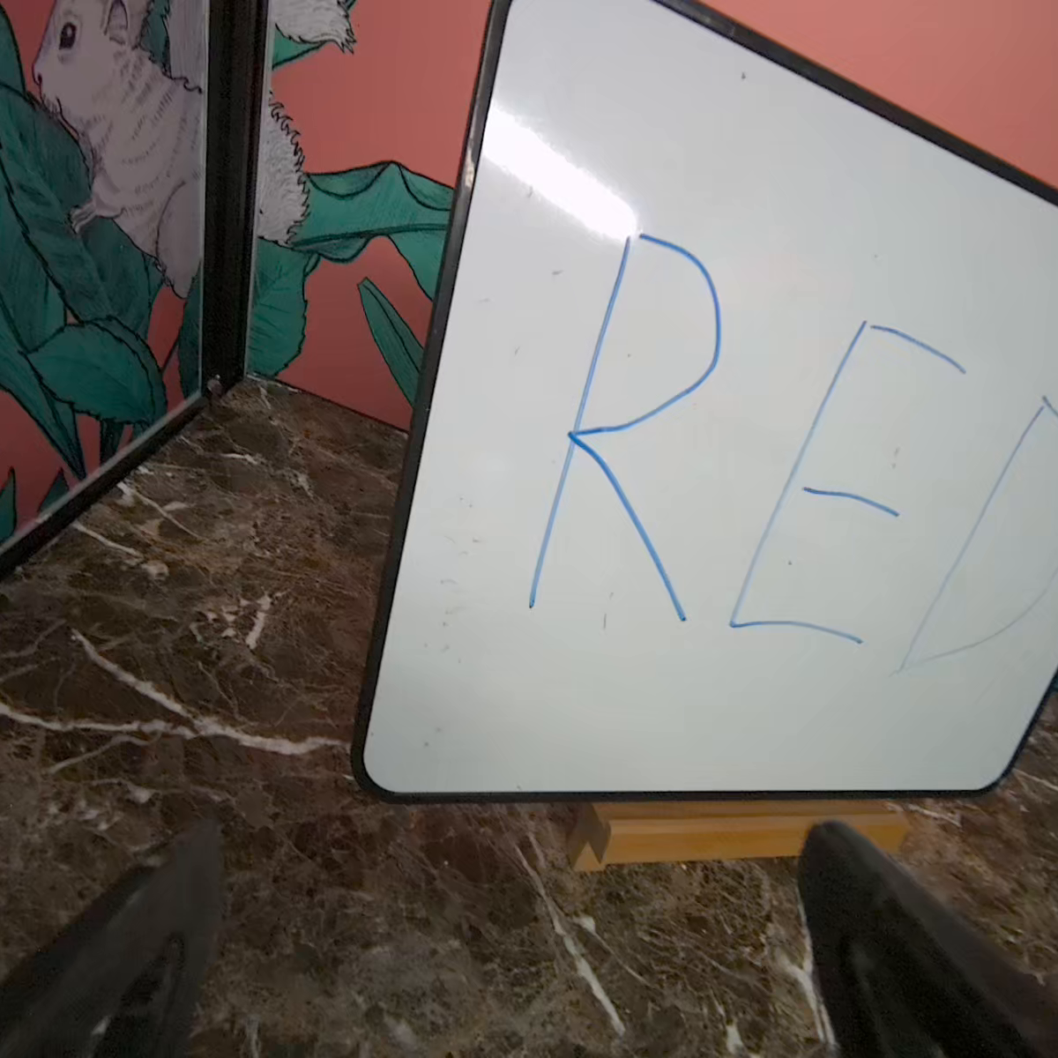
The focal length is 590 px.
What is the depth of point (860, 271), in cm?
23.9
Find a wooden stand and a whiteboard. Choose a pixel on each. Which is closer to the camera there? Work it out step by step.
Wooden stand: at (723, 830), depth ~ 28.8 cm
Whiteboard: at (767, 459), depth ~ 25.6 cm
Compare the depths: 25.6 < 28.8
Closer: whiteboard
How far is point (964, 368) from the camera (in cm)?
27.0
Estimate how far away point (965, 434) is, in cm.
28.2
